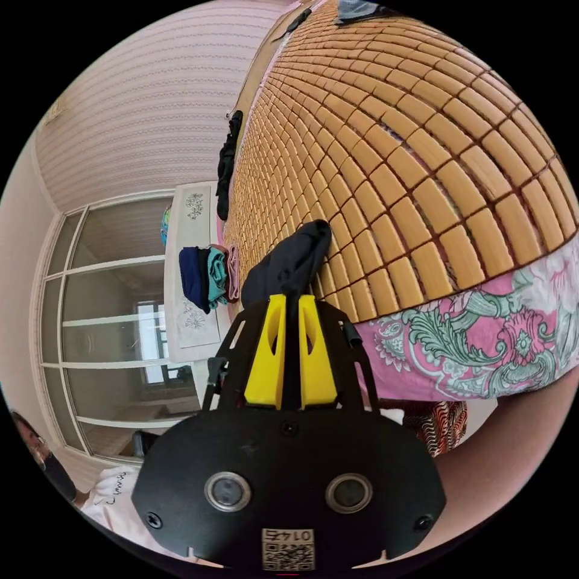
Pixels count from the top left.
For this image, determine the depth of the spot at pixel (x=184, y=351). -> About 134 cm.
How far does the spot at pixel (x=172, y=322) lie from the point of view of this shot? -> About 136 cm.
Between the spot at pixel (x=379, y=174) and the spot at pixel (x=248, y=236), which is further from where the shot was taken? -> The spot at pixel (x=248, y=236).
